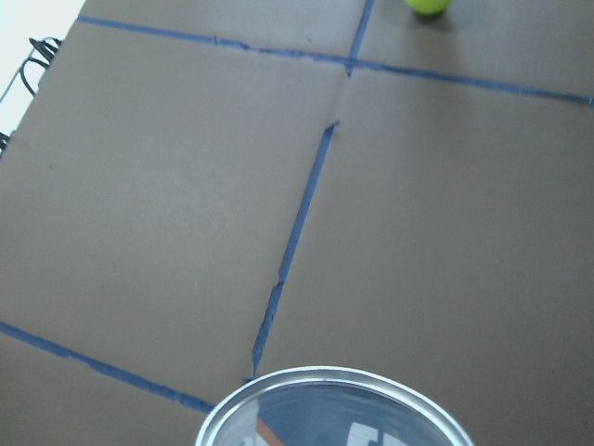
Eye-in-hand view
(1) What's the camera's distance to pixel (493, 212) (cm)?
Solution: Approx. 41.9cm.
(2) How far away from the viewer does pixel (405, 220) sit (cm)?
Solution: Approx. 43.1cm.
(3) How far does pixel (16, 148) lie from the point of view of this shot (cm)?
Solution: Approx. 55.0cm.
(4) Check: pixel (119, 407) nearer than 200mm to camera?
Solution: No.
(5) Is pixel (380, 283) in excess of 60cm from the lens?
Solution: No.
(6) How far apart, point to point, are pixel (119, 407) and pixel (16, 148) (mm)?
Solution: Approx. 358mm.
